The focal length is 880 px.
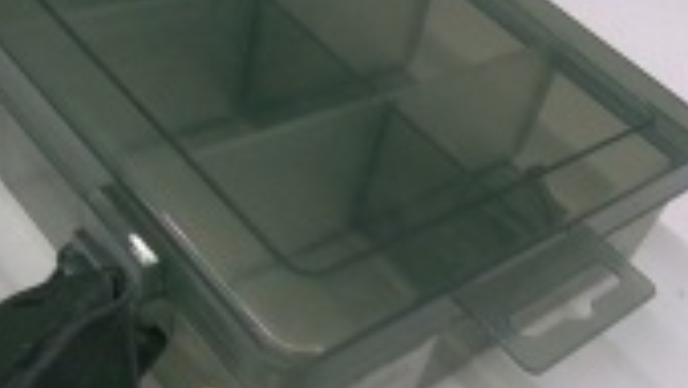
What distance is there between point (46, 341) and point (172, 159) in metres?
0.084

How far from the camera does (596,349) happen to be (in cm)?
20.8

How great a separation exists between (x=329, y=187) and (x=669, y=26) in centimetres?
23.5

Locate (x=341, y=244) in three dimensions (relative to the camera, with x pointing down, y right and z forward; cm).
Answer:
(0.9, 0.0, 15.1)

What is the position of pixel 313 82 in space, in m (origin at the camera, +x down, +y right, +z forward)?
(-0.026, -0.006, 0.212)

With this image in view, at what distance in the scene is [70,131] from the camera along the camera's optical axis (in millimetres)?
161

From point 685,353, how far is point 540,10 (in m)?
0.098

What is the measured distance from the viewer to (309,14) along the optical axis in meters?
0.232

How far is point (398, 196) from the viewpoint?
6.57 inches

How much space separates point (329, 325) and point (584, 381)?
0.089m

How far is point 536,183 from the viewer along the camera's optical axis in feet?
0.577

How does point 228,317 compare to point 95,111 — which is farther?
point 95,111

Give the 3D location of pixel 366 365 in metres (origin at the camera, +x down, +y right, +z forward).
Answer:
(0.028, 0.004, 0.144)

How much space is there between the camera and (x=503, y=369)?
198 mm

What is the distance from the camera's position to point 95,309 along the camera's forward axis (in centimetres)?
8.4

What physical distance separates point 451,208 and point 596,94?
0.068m

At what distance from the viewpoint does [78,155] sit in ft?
0.526

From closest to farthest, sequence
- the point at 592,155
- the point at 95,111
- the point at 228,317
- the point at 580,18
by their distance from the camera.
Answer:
the point at 228,317 → the point at 95,111 → the point at 592,155 → the point at 580,18

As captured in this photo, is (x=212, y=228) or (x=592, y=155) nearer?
(x=212, y=228)

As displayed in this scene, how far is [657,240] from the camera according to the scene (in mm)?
244

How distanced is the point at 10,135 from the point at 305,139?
63 millimetres

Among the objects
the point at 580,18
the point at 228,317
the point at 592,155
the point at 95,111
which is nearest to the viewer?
the point at 228,317
